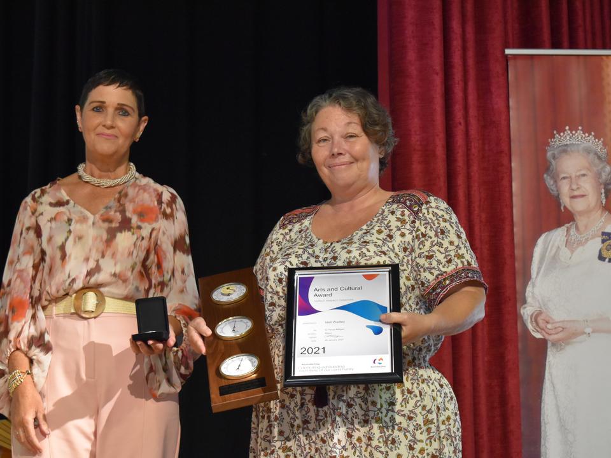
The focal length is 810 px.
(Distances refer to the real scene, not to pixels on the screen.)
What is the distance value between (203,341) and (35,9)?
2.12 meters

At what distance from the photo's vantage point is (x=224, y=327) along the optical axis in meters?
2.06

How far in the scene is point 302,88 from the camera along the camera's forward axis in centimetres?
359

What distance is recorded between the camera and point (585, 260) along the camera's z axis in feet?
9.86

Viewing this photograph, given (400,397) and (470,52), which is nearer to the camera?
(400,397)

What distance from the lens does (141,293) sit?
2298 millimetres

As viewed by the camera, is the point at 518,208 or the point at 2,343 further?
the point at 518,208

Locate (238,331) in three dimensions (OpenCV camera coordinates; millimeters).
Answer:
(-171, 260, 2051)

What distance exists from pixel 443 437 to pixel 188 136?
1.98 m

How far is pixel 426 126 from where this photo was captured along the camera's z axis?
328cm

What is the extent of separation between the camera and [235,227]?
3.52 metres

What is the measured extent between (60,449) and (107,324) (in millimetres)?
350

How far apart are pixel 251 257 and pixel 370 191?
4.21ft

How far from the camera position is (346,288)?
6.59 feet

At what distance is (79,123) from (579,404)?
6.50 feet

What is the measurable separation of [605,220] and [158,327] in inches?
71.8

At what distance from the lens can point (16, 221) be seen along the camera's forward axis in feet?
7.74

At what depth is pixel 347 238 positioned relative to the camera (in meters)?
2.18

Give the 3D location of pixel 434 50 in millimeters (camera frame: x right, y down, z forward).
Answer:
(524, -728, 3328)

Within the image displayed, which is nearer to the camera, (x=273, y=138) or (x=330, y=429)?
(x=330, y=429)

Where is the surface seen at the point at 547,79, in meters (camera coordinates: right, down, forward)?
(0.94, -0.58, 3.20)
